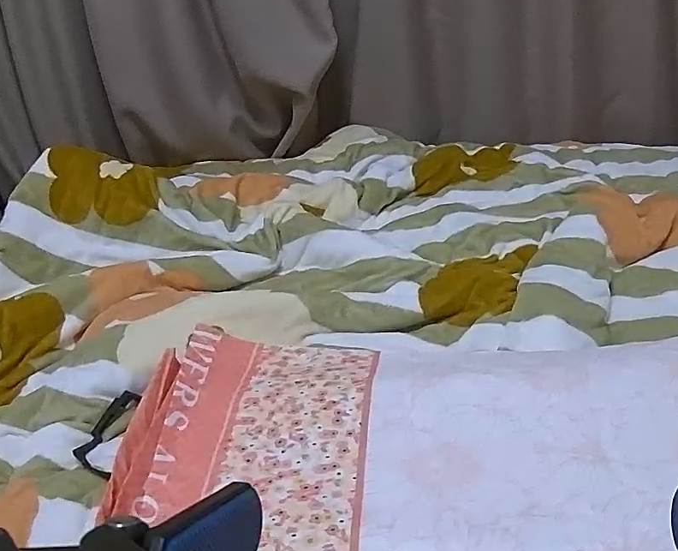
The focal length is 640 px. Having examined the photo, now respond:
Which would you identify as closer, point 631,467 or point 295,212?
point 631,467

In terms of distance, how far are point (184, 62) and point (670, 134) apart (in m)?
1.228

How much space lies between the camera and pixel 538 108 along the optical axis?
4.936 ft

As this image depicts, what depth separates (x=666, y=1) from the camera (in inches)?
51.56

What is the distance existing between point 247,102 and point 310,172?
0.956 feet

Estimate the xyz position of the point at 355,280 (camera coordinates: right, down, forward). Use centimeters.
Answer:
(2.5, 0.8, 98.7)

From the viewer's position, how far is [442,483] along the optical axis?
0.412 metres

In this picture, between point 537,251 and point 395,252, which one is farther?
point 395,252

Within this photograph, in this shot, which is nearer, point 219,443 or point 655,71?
point 219,443

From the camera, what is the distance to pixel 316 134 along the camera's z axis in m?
1.563

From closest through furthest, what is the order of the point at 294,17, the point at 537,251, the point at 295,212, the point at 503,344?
the point at 503,344
the point at 537,251
the point at 295,212
the point at 294,17

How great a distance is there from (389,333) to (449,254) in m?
0.216

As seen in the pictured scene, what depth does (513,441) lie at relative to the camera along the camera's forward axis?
17.06 inches

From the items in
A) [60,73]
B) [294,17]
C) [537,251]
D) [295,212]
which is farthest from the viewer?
[60,73]

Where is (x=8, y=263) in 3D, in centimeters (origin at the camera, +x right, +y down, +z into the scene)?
(-63.5, -3.7, 110.3)

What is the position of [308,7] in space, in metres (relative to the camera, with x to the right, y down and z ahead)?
(-0.087, -0.589, 1.329)

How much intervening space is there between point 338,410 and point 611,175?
38.68 inches

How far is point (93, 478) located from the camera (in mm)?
739

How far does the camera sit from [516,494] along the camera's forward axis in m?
0.392

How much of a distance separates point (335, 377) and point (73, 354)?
22.58 inches

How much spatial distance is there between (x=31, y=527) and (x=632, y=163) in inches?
51.25

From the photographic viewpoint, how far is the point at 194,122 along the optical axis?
1499mm

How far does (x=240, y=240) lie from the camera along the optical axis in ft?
3.686
